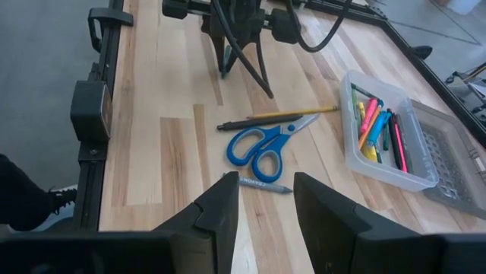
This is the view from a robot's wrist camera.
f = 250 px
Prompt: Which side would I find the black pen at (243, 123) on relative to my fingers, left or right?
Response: left

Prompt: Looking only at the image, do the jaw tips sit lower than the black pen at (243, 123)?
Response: yes

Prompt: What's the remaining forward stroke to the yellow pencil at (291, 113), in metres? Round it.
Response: 0.28

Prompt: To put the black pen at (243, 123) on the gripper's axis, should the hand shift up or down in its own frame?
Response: down

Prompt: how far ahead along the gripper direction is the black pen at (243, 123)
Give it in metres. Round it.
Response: 0.23

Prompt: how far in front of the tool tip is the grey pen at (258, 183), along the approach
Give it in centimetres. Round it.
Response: 16

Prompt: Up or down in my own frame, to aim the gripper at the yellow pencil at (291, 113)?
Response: down

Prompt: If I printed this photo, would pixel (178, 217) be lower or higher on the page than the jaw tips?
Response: lower

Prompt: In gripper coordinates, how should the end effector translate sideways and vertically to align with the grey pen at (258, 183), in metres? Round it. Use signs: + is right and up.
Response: [0.01, -0.10]

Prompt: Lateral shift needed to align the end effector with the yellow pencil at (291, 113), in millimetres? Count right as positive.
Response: 63

